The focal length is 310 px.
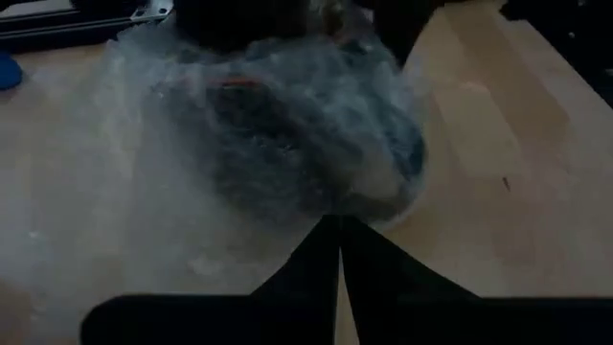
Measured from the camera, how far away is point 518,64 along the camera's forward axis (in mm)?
272

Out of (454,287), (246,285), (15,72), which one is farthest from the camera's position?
(15,72)

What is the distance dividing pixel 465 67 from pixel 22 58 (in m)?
0.52

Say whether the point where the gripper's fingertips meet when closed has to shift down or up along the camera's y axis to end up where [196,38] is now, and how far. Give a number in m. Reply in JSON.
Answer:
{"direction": "up", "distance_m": 0.074}

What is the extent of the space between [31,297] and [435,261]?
23.8cm

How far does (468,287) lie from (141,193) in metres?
0.22

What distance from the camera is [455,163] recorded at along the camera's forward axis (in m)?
0.21

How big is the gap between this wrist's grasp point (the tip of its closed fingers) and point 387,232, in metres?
0.09

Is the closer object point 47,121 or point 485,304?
point 485,304

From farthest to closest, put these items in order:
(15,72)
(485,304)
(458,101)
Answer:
(15,72), (458,101), (485,304)

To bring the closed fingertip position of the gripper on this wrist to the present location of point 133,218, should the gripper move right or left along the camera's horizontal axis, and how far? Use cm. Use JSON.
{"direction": "left", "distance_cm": 13.1}

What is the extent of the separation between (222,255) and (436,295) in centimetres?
14.9

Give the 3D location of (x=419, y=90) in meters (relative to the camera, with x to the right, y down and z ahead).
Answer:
(0.094, -0.072, 0.265)

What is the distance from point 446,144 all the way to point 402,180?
0.13 meters

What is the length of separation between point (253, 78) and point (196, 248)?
0.12 metres

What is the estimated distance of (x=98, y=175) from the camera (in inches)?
9.60

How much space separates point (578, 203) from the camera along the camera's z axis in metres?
0.18

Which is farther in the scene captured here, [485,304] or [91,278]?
[91,278]

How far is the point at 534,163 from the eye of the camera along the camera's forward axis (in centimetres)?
20.4

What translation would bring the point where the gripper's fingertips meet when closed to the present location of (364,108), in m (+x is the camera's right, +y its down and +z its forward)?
(0.010, -0.043, 0.001)

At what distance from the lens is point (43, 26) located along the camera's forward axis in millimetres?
406

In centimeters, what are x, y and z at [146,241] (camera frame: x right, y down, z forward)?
(-10.5, 4.3, 19.9)

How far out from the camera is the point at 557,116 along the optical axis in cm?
22.8

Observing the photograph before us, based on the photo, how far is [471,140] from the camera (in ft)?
0.73

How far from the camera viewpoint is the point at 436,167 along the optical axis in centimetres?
21.1

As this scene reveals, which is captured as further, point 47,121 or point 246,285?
point 47,121

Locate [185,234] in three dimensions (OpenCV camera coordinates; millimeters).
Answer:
(-78, 37, 196)
